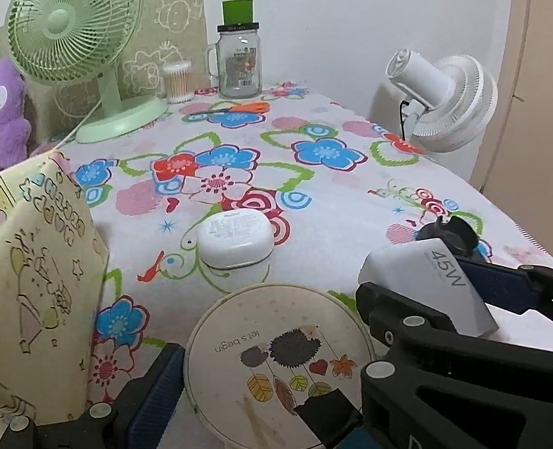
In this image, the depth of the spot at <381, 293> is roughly 11 centimeters.
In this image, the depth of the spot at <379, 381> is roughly 6 centimeters.
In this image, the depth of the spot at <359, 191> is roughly 28 centimeters.
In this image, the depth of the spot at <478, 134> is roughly 59 centimeters.
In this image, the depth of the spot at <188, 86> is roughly 53 centimeters.
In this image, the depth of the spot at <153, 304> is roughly 18 centimeters.
